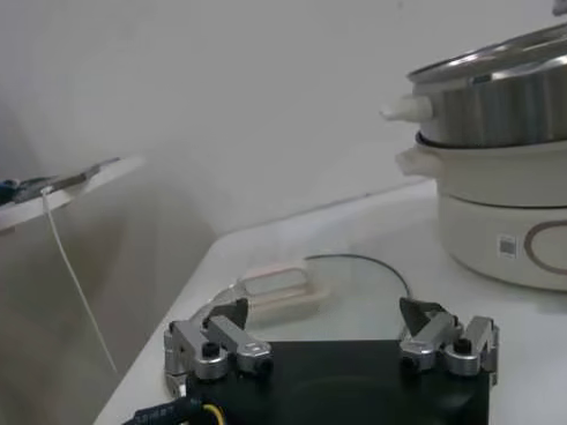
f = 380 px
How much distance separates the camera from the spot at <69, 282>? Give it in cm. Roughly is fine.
Somewhere near 91 centimetres.

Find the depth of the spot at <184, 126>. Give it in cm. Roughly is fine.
The depth is 75 centimetres.

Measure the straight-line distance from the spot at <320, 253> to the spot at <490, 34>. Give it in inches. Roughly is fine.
Estimated: 19 inches.

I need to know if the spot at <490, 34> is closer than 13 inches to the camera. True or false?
false

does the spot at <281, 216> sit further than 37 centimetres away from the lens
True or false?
true

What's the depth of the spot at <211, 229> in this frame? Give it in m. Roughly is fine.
The spot at <211, 229> sits about 0.82 metres away.

